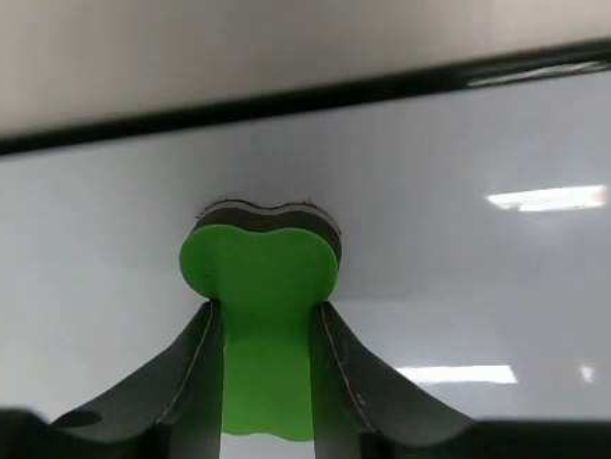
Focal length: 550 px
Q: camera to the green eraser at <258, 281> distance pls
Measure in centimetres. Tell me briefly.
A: Measured from the camera, the green eraser at <258, 281> is 14 cm away.
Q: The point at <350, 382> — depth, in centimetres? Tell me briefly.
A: The estimated depth of the point at <350, 382> from the camera is 9 cm.
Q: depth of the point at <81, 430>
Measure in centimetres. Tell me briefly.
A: The point at <81, 430> sits 6 cm from the camera.
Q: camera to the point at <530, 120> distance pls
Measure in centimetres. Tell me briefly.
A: The estimated depth of the point at <530, 120> from the camera is 14 cm.
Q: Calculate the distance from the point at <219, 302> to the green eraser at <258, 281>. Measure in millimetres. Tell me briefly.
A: The 3D distance between the point at <219, 302> and the green eraser at <258, 281> comes to 12 mm.
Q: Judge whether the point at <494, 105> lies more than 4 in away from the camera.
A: yes
